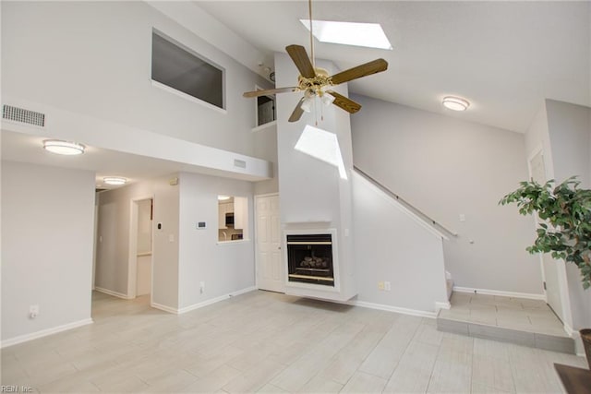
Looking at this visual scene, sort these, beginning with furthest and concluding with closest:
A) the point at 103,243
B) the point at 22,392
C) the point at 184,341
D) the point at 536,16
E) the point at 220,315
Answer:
the point at 103,243
the point at 220,315
the point at 184,341
the point at 22,392
the point at 536,16

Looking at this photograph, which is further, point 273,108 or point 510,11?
point 273,108

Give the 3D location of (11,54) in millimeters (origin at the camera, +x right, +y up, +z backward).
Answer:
(-3089, 1547, -2814)

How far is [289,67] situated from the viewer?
4891 millimetres

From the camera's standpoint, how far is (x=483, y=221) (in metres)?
4.27

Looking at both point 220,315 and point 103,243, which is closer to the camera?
point 220,315

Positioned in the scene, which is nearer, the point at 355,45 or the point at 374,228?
the point at 355,45

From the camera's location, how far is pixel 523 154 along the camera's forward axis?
3.99 metres

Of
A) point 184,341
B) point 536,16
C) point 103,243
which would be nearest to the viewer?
point 536,16

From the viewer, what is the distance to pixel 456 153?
452 centimetres

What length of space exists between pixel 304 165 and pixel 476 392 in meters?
3.47

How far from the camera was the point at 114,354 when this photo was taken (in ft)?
9.71

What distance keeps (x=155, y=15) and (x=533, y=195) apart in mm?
5771

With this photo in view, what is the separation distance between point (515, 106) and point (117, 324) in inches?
247

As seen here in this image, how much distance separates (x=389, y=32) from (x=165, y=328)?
15.4ft

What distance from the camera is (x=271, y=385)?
2301mm

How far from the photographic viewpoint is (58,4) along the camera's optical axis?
3215 millimetres

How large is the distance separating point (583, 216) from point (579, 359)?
1.53 meters

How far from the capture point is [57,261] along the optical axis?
3.78 meters

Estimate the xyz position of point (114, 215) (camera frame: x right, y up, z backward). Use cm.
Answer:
(-412, -42, -588)

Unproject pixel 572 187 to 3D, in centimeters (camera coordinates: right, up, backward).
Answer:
(280, 9, -261)

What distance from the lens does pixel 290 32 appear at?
3.97 meters

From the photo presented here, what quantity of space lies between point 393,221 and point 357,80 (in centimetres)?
254
